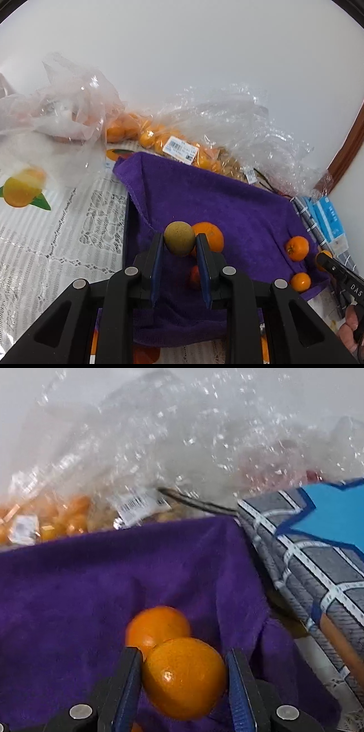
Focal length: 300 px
Question: Depth estimate for the orange seen at 183,681, please. Report lengths in inches. Number only.
Answer: 3.8

Question: Which sits further from the lens, the surface at 107,416 or the surface at 129,577?
Answer: surface at 107,416

Question: the camera and the surface at 147,615 more than 3in apart? Reply YES or NO.
Answer: YES

Question: How far does the surface at 173,588 lie from the point of view of this shot in inches? Number only.
Answer: 9.0

